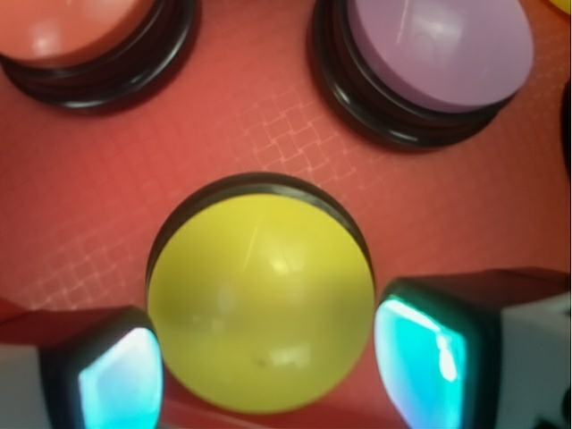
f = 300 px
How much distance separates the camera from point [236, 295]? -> about 9 centimetres
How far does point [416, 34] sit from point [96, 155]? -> about 12 centimetres
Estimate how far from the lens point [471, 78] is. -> about 9 centimetres
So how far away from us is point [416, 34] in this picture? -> about 9 centimetres
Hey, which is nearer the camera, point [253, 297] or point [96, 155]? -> point [253, 297]
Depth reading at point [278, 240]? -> about 9 centimetres
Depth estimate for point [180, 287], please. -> about 9 centimetres
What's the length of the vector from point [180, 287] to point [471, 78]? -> about 11 centimetres
